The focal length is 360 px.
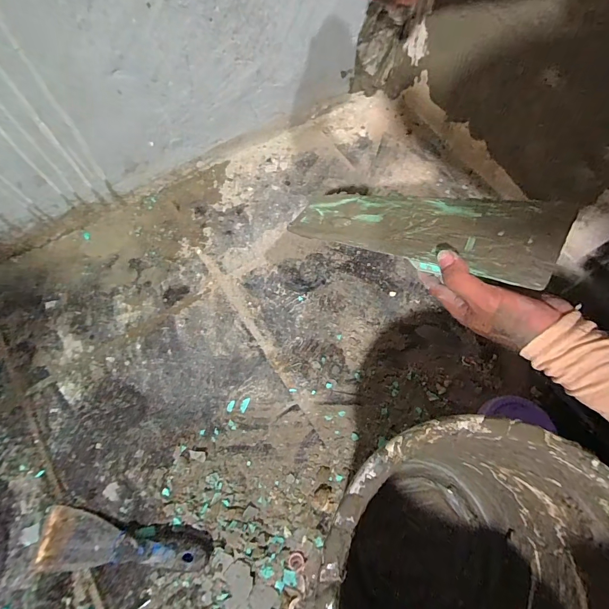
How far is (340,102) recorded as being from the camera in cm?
68.0

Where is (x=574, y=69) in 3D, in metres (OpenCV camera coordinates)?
(0.330, -0.288, 0.437)

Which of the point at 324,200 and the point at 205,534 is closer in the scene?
the point at 205,534

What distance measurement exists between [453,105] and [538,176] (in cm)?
18.5

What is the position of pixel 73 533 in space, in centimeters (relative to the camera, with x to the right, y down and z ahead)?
(-26.6, 26.3, 41.1)

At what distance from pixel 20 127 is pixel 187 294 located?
0.899ft

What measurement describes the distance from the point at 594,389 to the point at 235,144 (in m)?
0.60

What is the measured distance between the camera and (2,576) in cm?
39.6

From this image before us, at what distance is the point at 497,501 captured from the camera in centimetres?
40.1

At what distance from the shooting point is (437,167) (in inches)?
25.48

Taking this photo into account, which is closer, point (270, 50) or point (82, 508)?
point (82, 508)

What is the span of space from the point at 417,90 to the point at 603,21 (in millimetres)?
302

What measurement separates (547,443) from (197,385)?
394mm

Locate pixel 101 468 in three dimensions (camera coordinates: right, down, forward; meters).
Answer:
(-0.252, 0.204, 0.443)

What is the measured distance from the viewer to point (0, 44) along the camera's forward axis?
1.156ft

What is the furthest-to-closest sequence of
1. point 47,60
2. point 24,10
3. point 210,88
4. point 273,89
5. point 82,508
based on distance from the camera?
point 273,89 → point 210,88 → point 82,508 → point 47,60 → point 24,10

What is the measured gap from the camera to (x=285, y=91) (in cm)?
58.7

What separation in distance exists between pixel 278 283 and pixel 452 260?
0.29 m

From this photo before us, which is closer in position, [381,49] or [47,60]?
[47,60]

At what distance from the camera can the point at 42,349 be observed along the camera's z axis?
501 mm

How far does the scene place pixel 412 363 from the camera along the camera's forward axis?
1.650 ft

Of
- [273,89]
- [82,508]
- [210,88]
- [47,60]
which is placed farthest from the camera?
[273,89]

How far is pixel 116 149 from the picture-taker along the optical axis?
502 mm
